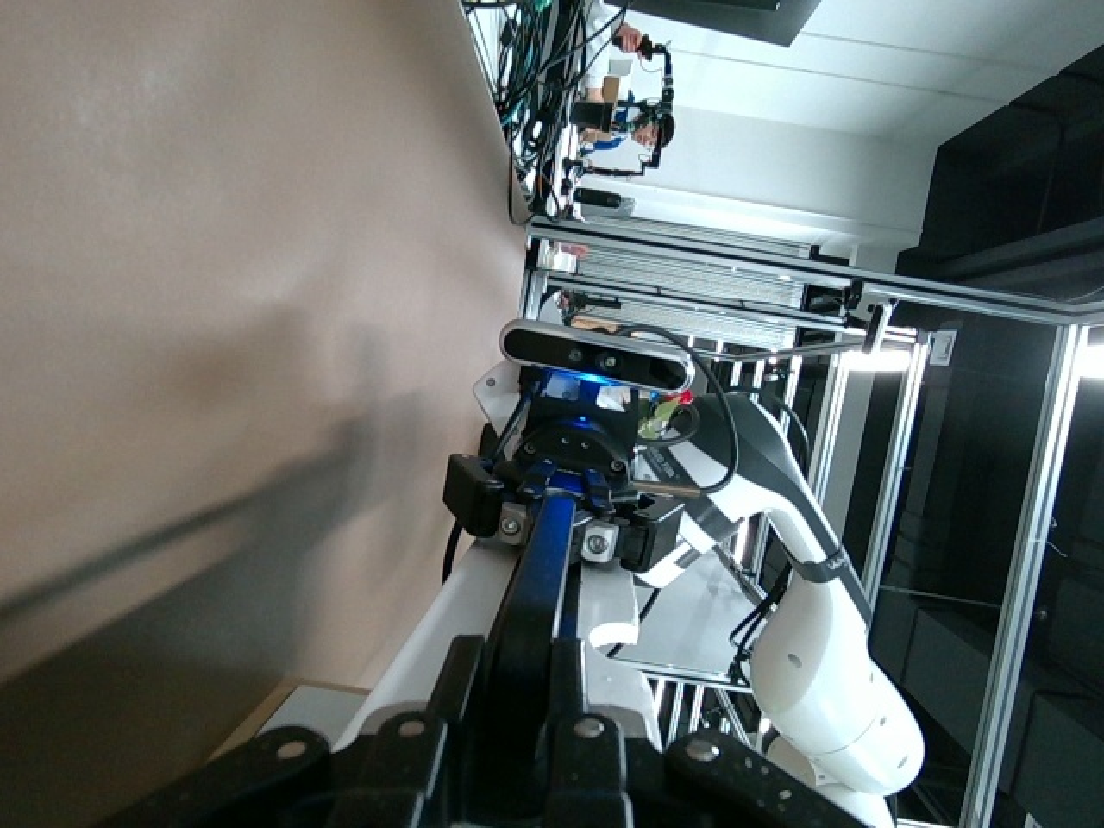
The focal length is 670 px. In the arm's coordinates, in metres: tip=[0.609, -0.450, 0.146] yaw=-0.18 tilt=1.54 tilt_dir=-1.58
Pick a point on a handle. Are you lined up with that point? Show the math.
Handle: pixel (533, 587)
Where the gripper would land, going straight down: left of the picture
Gap right in the picture: about 0.020 m
Gap up in the picture: about -0.009 m
Picture right, in the arm's axes = (cos(yaw), sin(yaw)) = (cos(-0.18), sin(-0.18)) = (0.984, -0.179)
Picture up, in the arm's axes = (-sin(yaw), cos(yaw)) = (0.179, 0.984)
Move = gap right * picture right + gap up * picture up = 0.020 * (0.984, -0.179) + (-0.009) * (0.179, 0.984) = (0.018, -0.012) m
New position = tip + move = (0.609, -0.450) + (0.018, -0.012) = (0.627, -0.462) m
Length of the move = sqrt(0.018^2 + (-0.012)^2) = 0.022 m
Lined up (within 0.02 m)? 0.022 >= 0.02, so no
